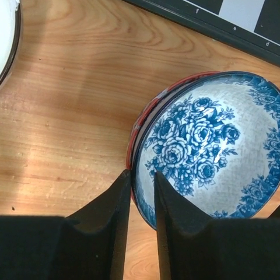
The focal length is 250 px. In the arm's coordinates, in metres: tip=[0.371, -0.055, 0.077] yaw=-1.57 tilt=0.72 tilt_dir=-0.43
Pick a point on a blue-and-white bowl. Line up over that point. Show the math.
Blue-and-white bowl: at (218, 146)
Where the gripper would land: (115, 146)
Error right in the picture ≈ 0.071 m
Error up in the picture ≈ 0.006 m
Picture right, in the arm's axes = (cos(yaw), sin(yaw)) = (cos(-1.57), sin(-1.57)) = (0.001, -1.000)
Picture up, in the arm's axes = (-sin(yaw), cos(yaw)) = (1.000, 0.001)
Move = error right · picture right + error up · picture up = 0.071 · (0.001, -1.000) + 0.006 · (1.000, 0.001) = (0.006, -0.071) m
Target = tip + move = (0.371, -0.055) + (0.006, -0.071) = (0.377, -0.126) m
Distance to move = √(0.006² + (-0.071)²) = 0.071 m
Lined up to begin with (within 0.02 m)? 0.071 ≥ 0.02, so no
